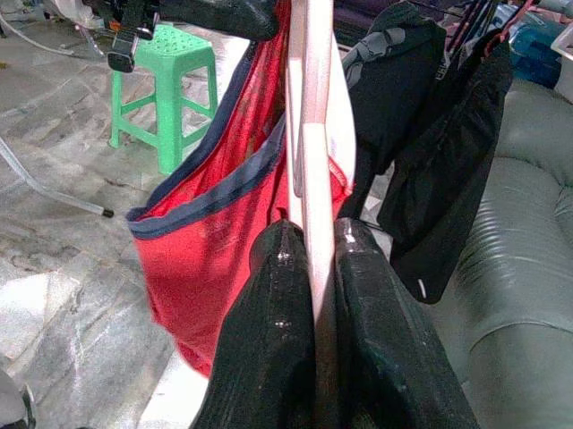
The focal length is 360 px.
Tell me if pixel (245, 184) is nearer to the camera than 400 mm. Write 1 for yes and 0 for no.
1
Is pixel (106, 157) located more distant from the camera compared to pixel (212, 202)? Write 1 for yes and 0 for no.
1
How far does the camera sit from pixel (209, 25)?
The depth is 203 mm.
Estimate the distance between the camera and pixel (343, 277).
It's about 67 mm away.
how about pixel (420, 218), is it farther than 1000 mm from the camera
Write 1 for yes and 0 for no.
0
